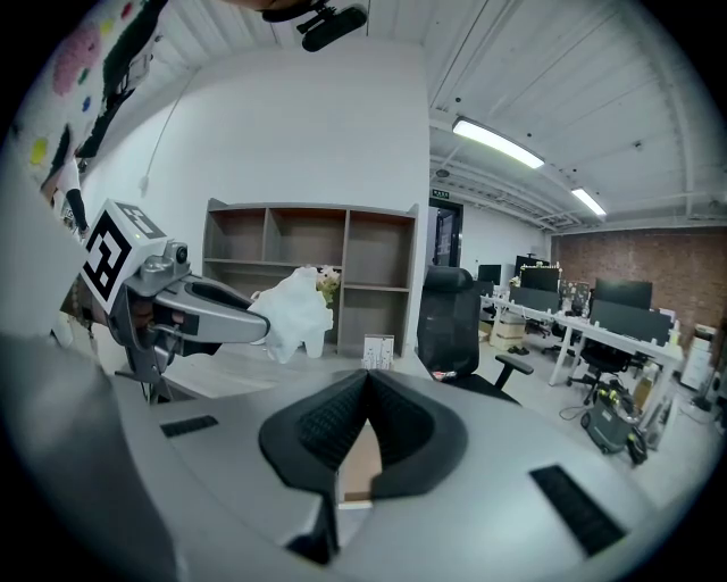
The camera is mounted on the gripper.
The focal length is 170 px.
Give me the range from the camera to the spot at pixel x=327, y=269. 57.2 cm
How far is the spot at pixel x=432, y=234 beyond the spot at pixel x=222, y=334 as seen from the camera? 373.6 cm
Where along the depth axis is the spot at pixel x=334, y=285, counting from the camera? 59.1 cm
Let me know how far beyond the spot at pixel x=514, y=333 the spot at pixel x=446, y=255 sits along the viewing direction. 149.2 cm
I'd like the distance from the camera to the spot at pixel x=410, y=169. 69.9 cm
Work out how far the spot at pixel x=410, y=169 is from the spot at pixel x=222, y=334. 89.4 cm
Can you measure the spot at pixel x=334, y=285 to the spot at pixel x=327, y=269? 6.1 cm
